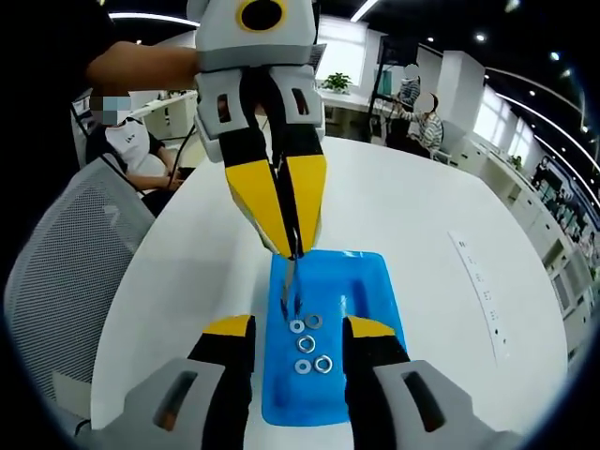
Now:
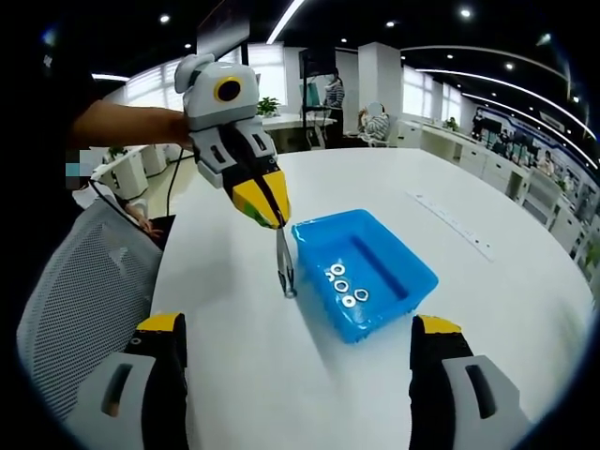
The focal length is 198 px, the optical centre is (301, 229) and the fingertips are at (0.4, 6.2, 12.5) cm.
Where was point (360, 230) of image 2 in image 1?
[366, 277]
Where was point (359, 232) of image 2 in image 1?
[365, 279]
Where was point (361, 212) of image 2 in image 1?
[375, 257]
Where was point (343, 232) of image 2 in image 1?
[345, 274]
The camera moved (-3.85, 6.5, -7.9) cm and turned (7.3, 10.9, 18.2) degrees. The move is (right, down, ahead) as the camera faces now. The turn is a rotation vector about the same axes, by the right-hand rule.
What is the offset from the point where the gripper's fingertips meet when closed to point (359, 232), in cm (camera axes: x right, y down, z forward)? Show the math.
In image 1: (365, 279)
Lens distortion: small
With the camera's turn undone = (365, 279) rotated by (-7.3, -10.9, -18.2) degrees = (343, 287)
Shift in y = 287 − 232 = 55 px
Pixels from centre = 287 − 229 = 58 px
Depth = (focal length × move down − pixels from centre × move ahead) / shift = (198 × 6.5 − 58 × (-7.9)) / 55 = (1287 − (-458.2)) / 55 = 1745.2 / 55 = 31.7 cm
Right of the camera ≈ 9.6 cm
Down from the camera ≈ 0.5 cm
From the fingertips = (right, down, depth) − fingertips = (9.6, 0.5, 31.7) − (0.4, 6.2, 12.5) = (9.2, -5.7, 19.2) cm
If I closed now, would that point be between the fingertips? no
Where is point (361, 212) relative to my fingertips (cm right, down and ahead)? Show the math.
In image 1: (375, 257)
Lens distortion: small
With the camera's turn undone = (375, 257) rotated by (-7.3, -10.9, -18.2) degrees = (345, 263)
Shift in y = 263 − 212 = 51 px
Pixels from centre = 263 − 229 = 34 px
Depth = (focal length × move down − pixels from centre × move ahead) / shift = (198 × 6.5 − 34 × (-7.9)) / 51 = (1287 − (-268.6)) / 51 = 1555.6 / 51 = 30.5 cm
Right of the camera ≈ 9.6 cm
Down from the camera ≈ -2.7 cm
From the fingertips = (right, down, depth) − fingertips = (9.6, -2.7, 30.5) − (0.4, 6.2, 12.5) = (9.2, -8.9, 18.0) cm
If I closed now, would that point be between the fingertips? no
